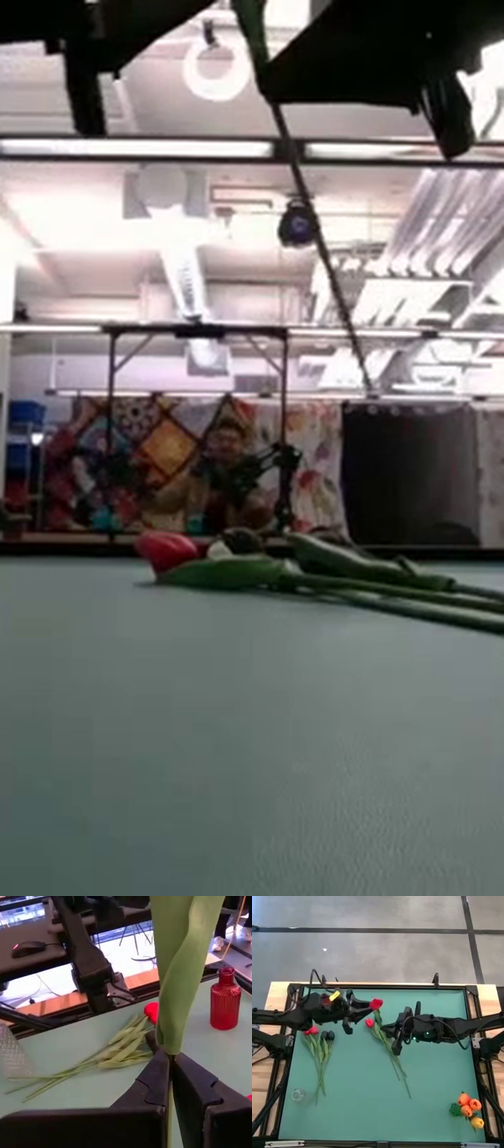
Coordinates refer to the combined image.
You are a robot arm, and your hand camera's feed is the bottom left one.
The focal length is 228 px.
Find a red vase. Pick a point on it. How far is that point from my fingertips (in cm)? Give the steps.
Where the fingertips would meet: pixel (174, 1061), depth ≈ 10.9 cm
Red vase: pixel (225, 999), depth ≈ 44.0 cm
Forward = object depth − fingertip depth = 44.0 − 10.9 = 33.1 cm
Right of the fingertips ≈ 13.1 cm
Down from the fingertips ≈ -6.2 cm
Distance = √(forward² + right² + down²) = √(33.1² + 13.1² + (-6.2)²) = 36.1 cm
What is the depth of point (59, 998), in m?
0.687
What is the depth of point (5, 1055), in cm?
41.6
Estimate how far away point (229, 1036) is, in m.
0.469
